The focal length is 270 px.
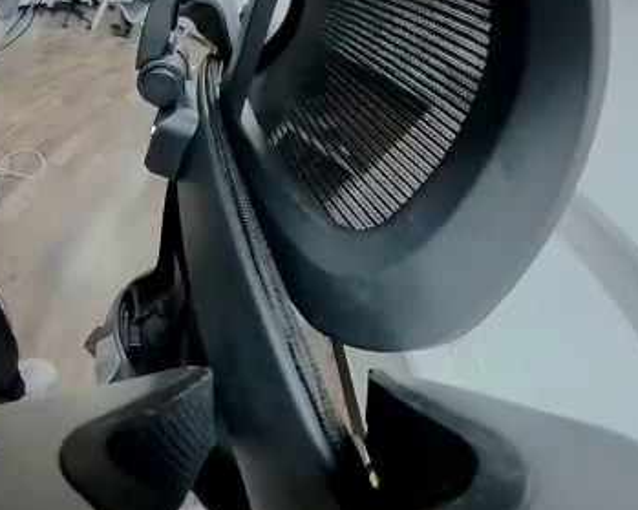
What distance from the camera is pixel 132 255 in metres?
1.10

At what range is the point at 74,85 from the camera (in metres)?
1.38

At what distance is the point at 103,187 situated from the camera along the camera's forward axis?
117.3 centimetres

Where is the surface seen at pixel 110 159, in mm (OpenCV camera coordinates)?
(-1216, -548, 1309)

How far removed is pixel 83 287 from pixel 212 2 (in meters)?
1.09

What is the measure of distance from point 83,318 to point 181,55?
99.8 centimetres

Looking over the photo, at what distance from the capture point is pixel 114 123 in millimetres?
1499

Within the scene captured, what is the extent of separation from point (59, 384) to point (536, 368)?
1.66 m

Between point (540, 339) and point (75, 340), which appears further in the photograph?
point (540, 339)

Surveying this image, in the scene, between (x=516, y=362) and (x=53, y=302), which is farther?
(x=516, y=362)

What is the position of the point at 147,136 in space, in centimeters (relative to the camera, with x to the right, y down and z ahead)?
(-123.9, -85.5, 167.8)

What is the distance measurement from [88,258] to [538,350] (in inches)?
72.31

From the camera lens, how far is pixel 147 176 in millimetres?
1453

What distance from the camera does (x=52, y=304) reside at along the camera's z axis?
730mm

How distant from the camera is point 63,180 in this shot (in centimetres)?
100.7

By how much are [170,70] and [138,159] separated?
5.351 feet

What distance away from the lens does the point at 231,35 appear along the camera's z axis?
0.26 meters

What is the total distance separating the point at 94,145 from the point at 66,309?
42.51 inches

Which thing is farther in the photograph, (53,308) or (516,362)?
(516,362)

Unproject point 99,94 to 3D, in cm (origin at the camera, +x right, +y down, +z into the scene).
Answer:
(-166.5, -122.0, 154.2)

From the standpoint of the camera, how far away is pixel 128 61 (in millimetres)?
2143
